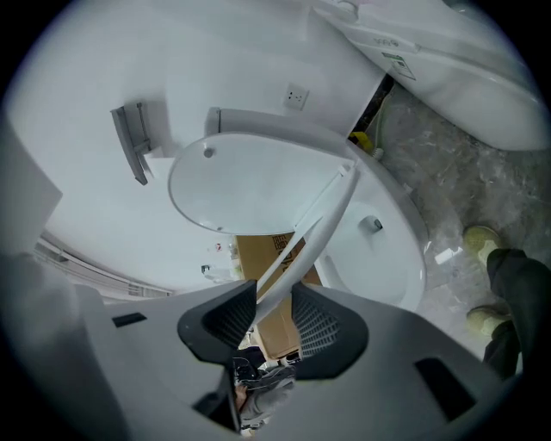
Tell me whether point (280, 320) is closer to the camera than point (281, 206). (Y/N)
N
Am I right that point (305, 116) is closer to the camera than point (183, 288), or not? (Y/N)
Y
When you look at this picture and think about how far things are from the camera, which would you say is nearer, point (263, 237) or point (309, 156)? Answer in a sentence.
Checking point (263, 237) against point (309, 156), the one with less depth is point (309, 156).
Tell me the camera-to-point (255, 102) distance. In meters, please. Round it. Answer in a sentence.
The distance from the camera to point (255, 102) is 0.36 m.
